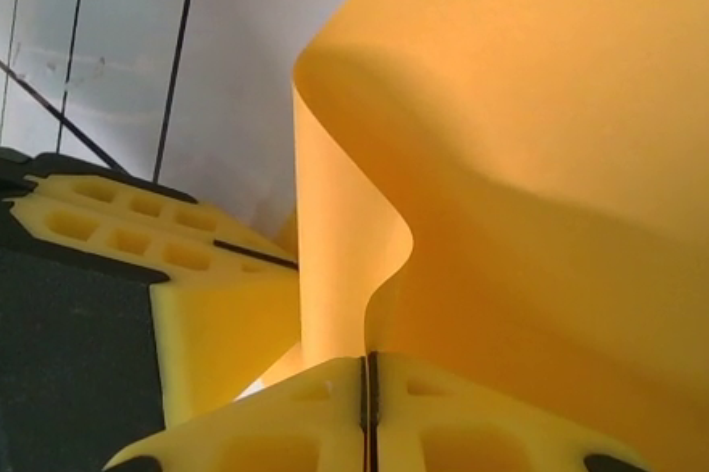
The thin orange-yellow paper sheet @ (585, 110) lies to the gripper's right.
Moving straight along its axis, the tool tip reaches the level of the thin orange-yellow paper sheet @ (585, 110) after 2cm.
